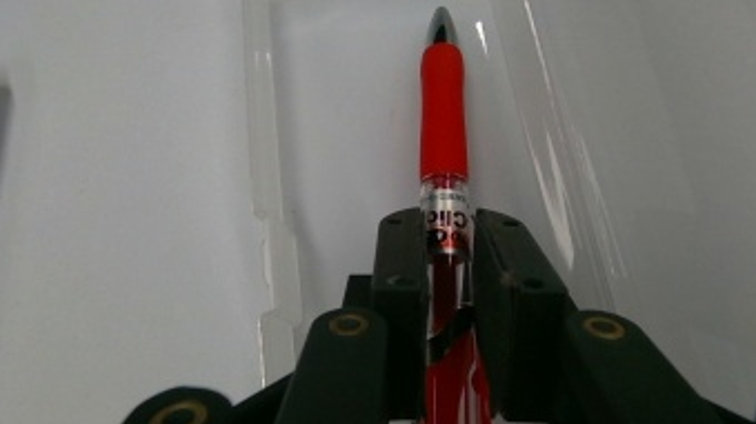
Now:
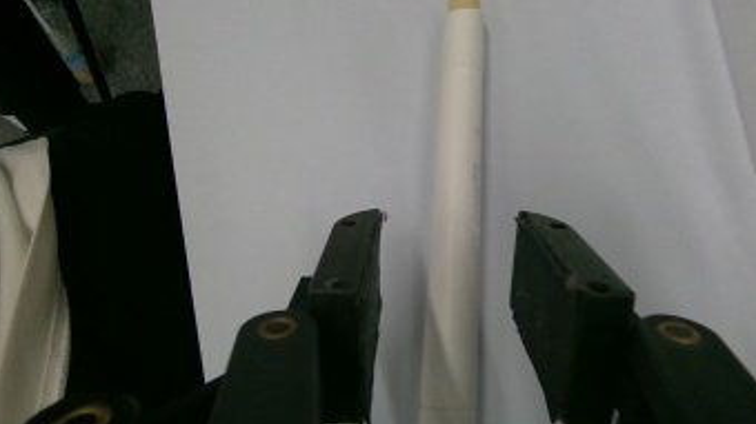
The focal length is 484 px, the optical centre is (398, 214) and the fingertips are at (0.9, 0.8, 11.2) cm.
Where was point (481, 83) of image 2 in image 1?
out of view
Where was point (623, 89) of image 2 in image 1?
[153, 154]
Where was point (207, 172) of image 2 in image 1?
out of view
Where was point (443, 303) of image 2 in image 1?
out of view
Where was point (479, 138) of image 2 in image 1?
out of view
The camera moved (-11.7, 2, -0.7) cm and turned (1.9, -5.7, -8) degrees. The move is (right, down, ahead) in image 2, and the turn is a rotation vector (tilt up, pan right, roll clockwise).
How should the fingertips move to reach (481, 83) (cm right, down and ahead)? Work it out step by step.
Match in image 1: out of view, so can't triangulate
Depth by eye ≈ 14.1 cm
Right of the camera = (x − centre x) × depth ÷ focal length = (481 − 398) × 14.1 ÷ 484 = 2.4 cm
Down from the camera = (y − centre y) × depth ÷ focal length = (83 − 214) × 14.1 ÷ 484 = -3.8 cm
Offset = (right, down, depth) − fingertips = (2.4, -3.8, 14.1) − (0.9, 0.8, 11.2) = (1.5, -4.6, 2.9) cm
Between the fingers? no
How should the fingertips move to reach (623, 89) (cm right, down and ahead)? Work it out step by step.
Match in image 1: (153, 154)
Lens distortion: small
Corrected for the turn = (153, 154) rotated by (-1.9, 5.7, 8) degrees = (221, 144)
Shift in x = 221 − 623 = -402 px
Pixels from centre = 221 − 398 = -177 px
Depth = (focal length × move right − pixels from centre × move ahead) ÷ shift = (484 × (-11.7) − (-177) × (-0.7)) ÷ (-402) = (-5662.8 − 123.9) ÷ (-402) = -5786.7 ÷ (-402) = 14.4 cm
Right of the camera = (x − centre x) × depth ÷ focal length = (623 − 398) × 14.4 ÷ 484 = 6.7 cm
Down from the camera = (y − centre y) × depth ÷ focal length = (89 − 214) × 14.4 ÷ 484 = -3.7 cm
Offset = (right, down, depth) − fingertips = (6.7, -3.7, 14.4) − (0.9, 0.8, 11.2) = (5.8, -4.5, 3.2) cm
Between the fingers? no
